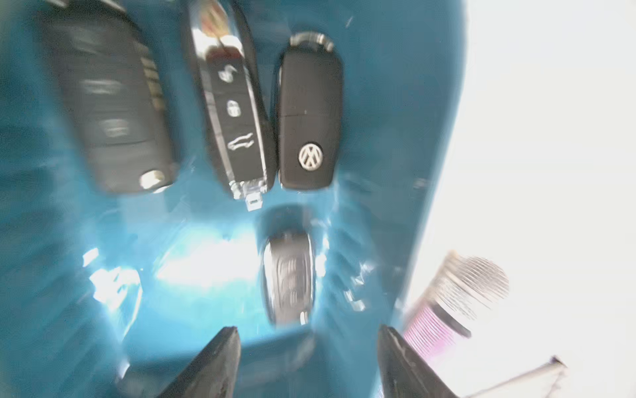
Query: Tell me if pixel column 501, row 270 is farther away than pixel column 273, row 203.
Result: yes
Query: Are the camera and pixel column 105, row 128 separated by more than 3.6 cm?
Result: yes
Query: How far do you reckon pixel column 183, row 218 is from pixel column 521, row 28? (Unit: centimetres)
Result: 22.8
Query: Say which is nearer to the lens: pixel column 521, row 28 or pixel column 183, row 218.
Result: pixel column 183, row 218
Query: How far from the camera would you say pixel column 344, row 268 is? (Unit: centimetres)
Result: 14.0
